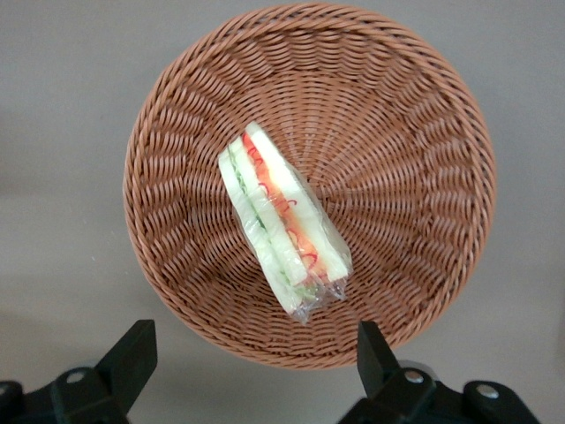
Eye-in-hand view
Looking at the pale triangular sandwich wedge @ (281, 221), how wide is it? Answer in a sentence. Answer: The pale triangular sandwich wedge @ (281, 221) has a width of 5.5 cm.
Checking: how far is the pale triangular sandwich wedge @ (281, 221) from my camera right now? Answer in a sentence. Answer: Along the camera's viewing axis, the pale triangular sandwich wedge @ (281, 221) is 22.8 cm out.
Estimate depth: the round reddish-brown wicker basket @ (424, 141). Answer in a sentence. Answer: From the viewpoint of this photo, the round reddish-brown wicker basket @ (424, 141) is 29.0 cm away.
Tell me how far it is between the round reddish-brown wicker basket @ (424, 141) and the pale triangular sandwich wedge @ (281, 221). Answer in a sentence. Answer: In the real scene, the round reddish-brown wicker basket @ (424, 141) and the pale triangular sandwich wedge @ (281, 221) are separated by 15.1 cm, point to point.
